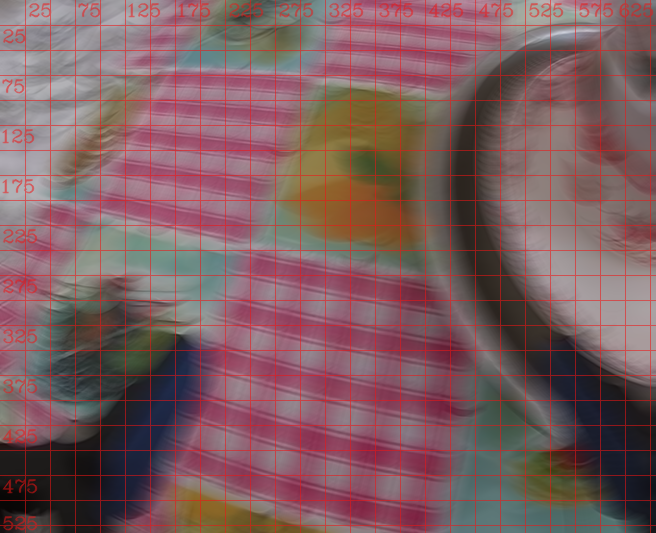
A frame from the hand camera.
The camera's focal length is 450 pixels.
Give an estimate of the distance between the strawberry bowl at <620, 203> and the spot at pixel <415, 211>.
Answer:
113 millimetres
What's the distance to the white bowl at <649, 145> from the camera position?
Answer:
104 millimetres
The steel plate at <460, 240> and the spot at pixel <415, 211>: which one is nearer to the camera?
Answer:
the steel plate at <460, 240>
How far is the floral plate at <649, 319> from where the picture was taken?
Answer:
155 millimetres
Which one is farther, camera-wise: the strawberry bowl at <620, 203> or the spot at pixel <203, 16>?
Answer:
the spot at pixel <203, 16>
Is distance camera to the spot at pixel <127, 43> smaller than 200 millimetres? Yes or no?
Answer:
no
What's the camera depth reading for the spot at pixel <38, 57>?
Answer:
358 millimetres
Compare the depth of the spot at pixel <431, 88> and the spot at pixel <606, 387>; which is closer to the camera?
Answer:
the spot at pixel <606, 387>
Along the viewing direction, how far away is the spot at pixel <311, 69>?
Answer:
279 millimetres
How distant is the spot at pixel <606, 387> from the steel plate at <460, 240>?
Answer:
89 millimetres
